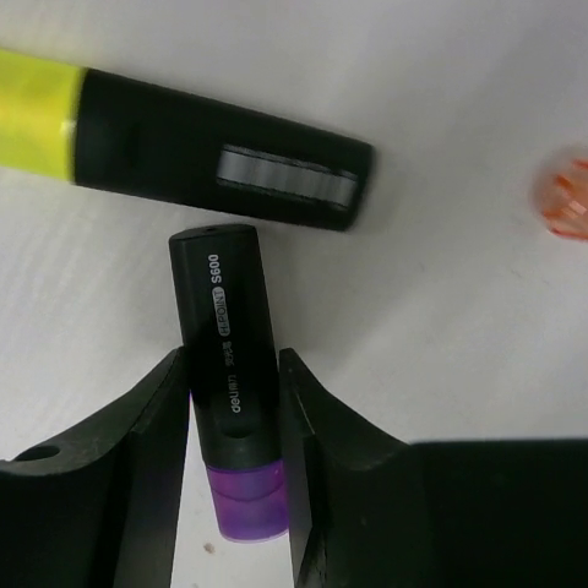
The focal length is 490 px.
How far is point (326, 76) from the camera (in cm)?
12.1
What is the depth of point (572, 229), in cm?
13.1
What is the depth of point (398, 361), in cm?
15.8
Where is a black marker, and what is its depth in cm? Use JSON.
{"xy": [216, 260], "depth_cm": 12.7}
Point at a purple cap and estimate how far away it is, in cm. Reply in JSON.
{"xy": [251, 505], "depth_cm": 13.7}
